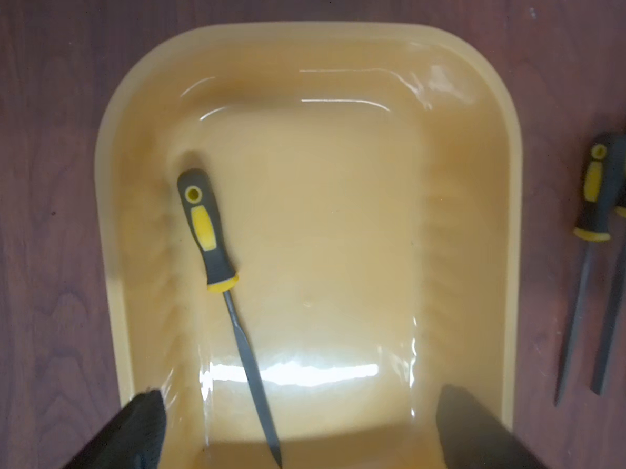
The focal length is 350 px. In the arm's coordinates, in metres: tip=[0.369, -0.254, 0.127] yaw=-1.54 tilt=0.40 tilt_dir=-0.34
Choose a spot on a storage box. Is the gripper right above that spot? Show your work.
Storage box: at (511, 216)
Going straight down, the gripper lands at: (275, 272)
Error right in the picture ~ 0.093 m
Error up in the picture ~ 0.038 m
Picture right, in the arm's axes = (cos(yaw), sin(yaw)) = (cos(-1.54), sin(-1.54)) = (0.031, -1.000)
Picture up, in the arm's axes = (-sin(yaw), cos(yaw)) = (1.000, 0.031)
Move = error right * picture right + error up * picture up = 0.093 * (0.031, -1.000) + 0.038 * (1.000, 0.031) = (0.041, -0.092) m
New position = tip + move = (0.369, -0.254) + (0.041, -0.092) = (0.410, -0.346) m
Length of the move = sqrt(0.041**2 + (-0.092)**2) = 0.101 m
Lined up (within 0.02 m)? 0.101 >= 0.02, so no
